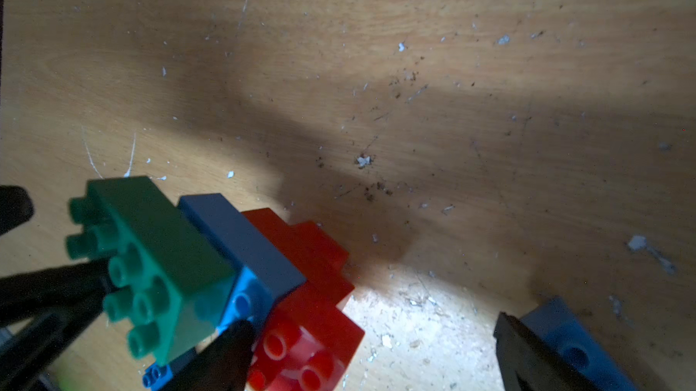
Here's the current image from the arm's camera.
- Which way should the camera turn, right or left, for the long green brick at 172,277 to leave the frame before whatever is at the centre of the current view does?
- Right
- For someone facing the camera, would it be right to tell them the long green brick at 172,277 is on their left compared to the blue building block at 549,320?
- No
- If the frame stays fixed, which way must the picture move to put the blue building block at 549,320 in the centre, left or right?
- Left
